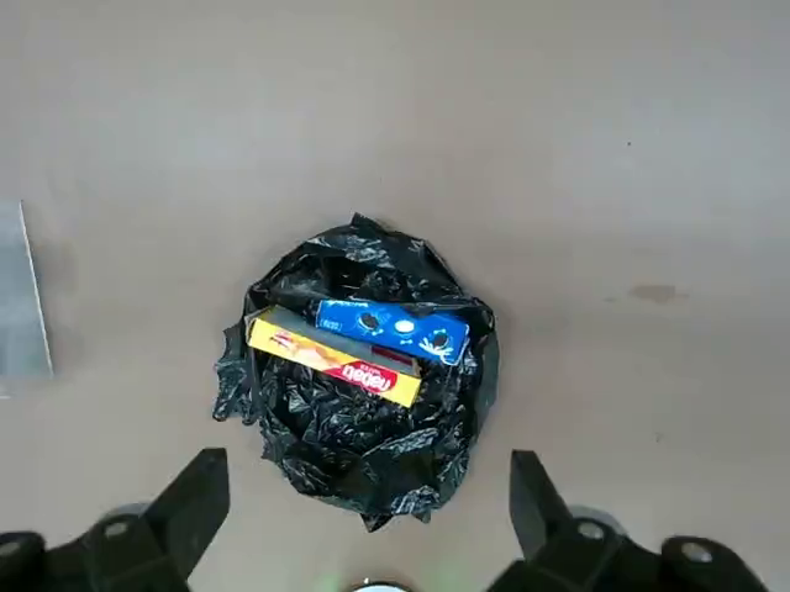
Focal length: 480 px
Input: How far the fingers are from the blue packet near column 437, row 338?
Output: around 0.41 m
